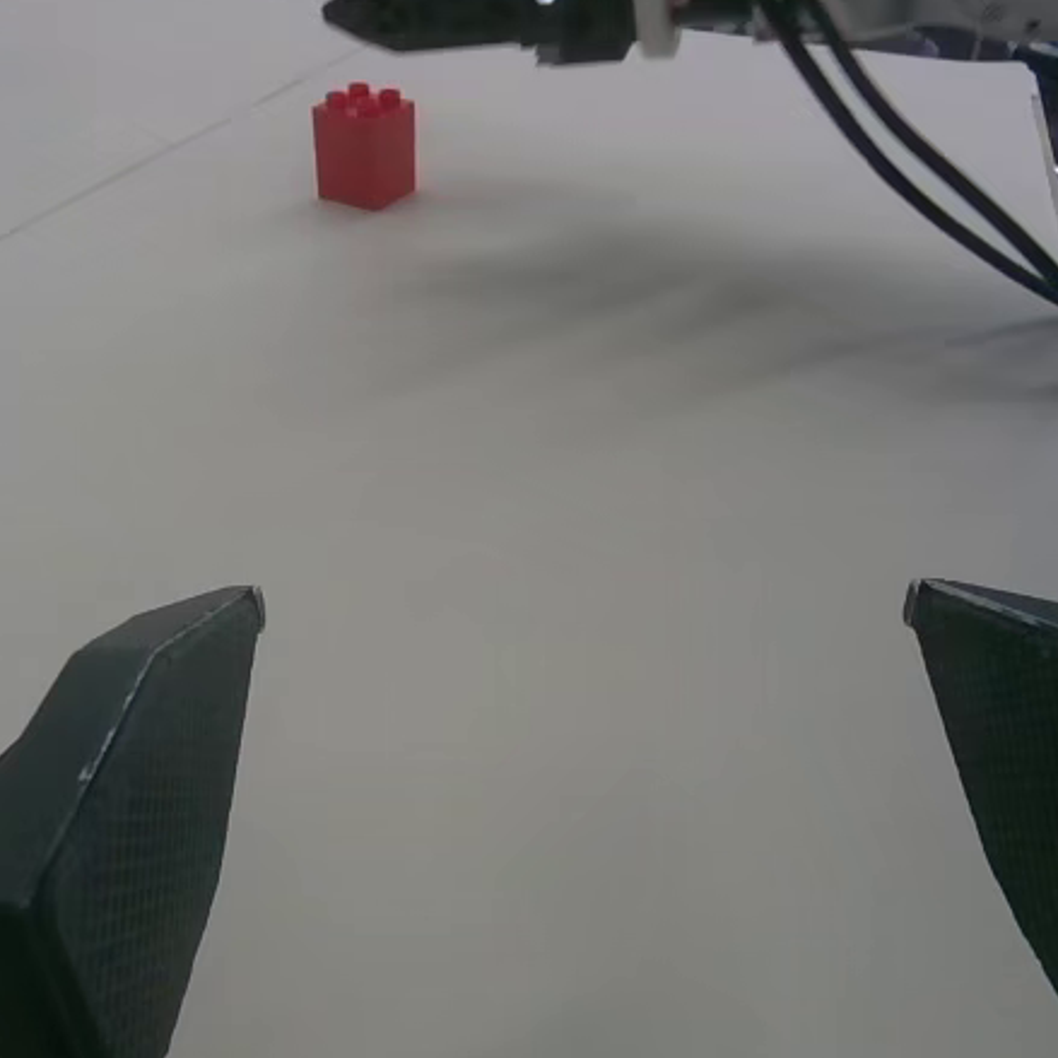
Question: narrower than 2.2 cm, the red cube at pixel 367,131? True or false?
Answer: False

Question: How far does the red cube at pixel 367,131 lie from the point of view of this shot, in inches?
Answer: Approx. 14.6 in

